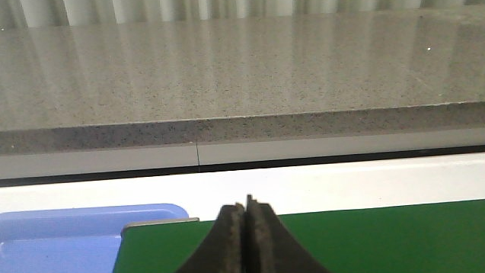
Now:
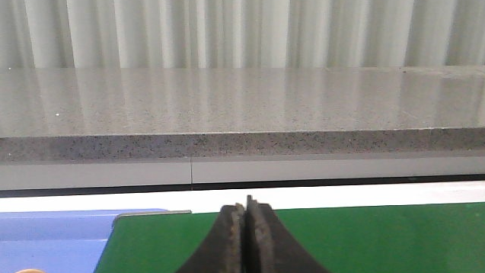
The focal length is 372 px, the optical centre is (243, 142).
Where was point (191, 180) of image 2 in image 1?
[198, 162]
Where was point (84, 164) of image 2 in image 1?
[89, 152]
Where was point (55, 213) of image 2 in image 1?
[65, 212]
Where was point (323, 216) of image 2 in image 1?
[331, 221]
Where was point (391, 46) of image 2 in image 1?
out of view
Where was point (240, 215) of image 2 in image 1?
on the gripper
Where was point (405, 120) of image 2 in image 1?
[420, 92]
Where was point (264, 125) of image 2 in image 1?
[271, 105]
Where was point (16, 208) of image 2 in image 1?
[27, 199]
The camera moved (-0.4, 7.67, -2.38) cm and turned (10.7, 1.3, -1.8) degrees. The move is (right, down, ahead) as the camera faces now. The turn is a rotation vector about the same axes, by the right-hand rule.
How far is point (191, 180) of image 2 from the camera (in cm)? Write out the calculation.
Same point in image 1: (198, 162)
Lens distortion: small
With the camera's turn undone = (198, 162) rotated by (-10.7, -1.3, 1.8) degrees = (186, 232)
Shift in y = 232 - 180 = 52 px
Pixels from centre = 232 - 142 = 90 px
Depth = (focal length * move down - pixels from centre * move ahead) / shift = (372 * 7.67 - 90 * (-2.38)) / 52 = (2853.24 - (-214.2)) / 52 = 3067.44 / 52 = 59.0 cm
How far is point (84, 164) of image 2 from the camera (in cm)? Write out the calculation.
Same point in image 1: (89, 152)
Lens distortion: small
With the camera's turn undone = (89, 152) rotated by (-10.7, -1.3, 1.8) degrees = (74, 218)
Shift in y = 218 - 164 = 54 px
Pixels from centre = 218 - 142 = 76 px
Depth = (focal length * move down - pixels from centre * move ahead) / shift = (372 * 7.67 - 76 * (-2.38)) / 54 = (2853.24 - (-180.88)) / 54 = 3034.12 / 54 = 56.2 cm
